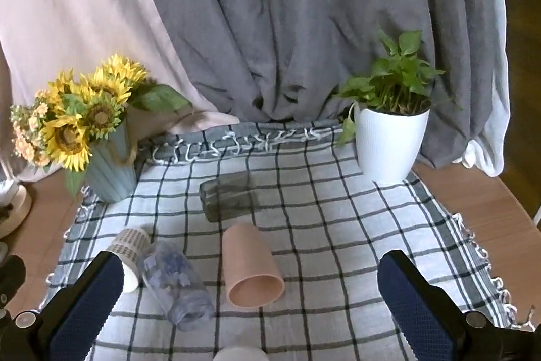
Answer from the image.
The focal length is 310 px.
> What should the robot do to move the white potted plant at 390,107 to where the pink cup at 252,276 is? Give the distances along the camera's left/right, up/down and forward/back. Report lengths in centimetres.
24 to the left, 23 down and 15 back
> Would the pink cup be narrow enough for fingers opened to 3 cm? Reply YES or NO.
NO
